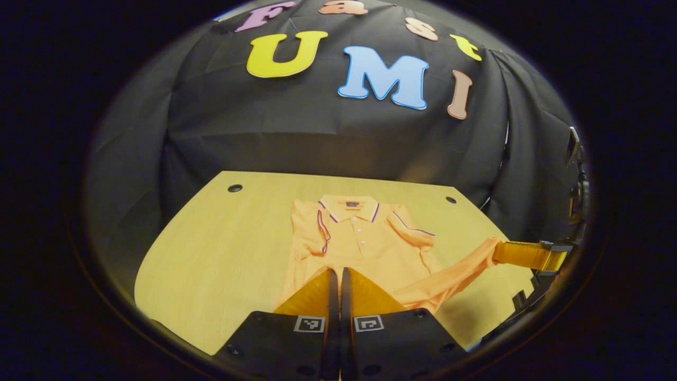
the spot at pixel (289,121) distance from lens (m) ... 0.590
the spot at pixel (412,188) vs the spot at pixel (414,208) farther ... spot at pixel (412,188)
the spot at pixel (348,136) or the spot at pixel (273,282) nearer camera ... spot at pixel (273,282)
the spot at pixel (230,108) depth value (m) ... 0.523
